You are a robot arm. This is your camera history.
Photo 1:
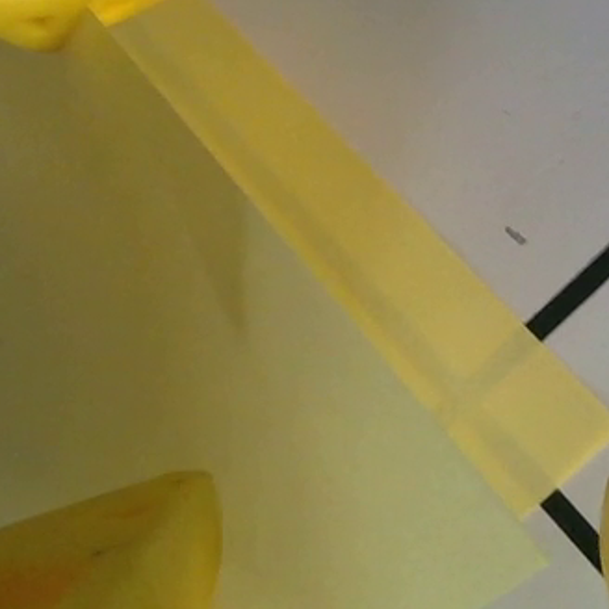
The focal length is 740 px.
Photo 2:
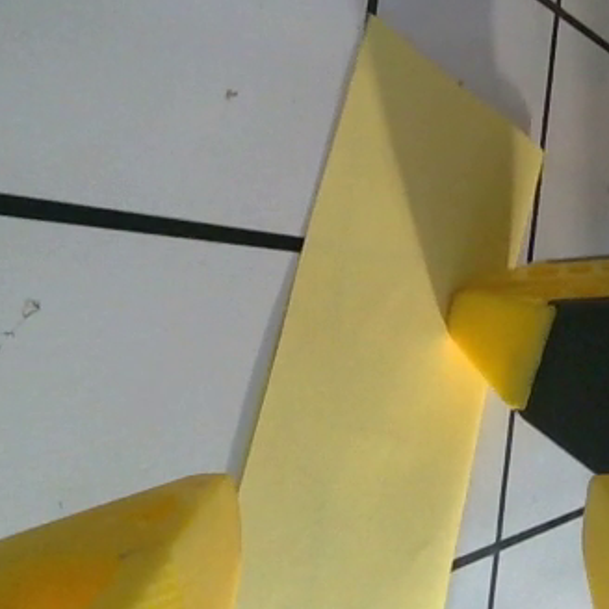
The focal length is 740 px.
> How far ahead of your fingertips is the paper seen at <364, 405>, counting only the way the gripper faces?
I'd say 9.5 centimetres.
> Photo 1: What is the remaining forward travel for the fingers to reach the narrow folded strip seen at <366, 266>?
4.2 centimetres or so.
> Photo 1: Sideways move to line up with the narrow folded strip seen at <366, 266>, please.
0.7 centimetres left, more or less.
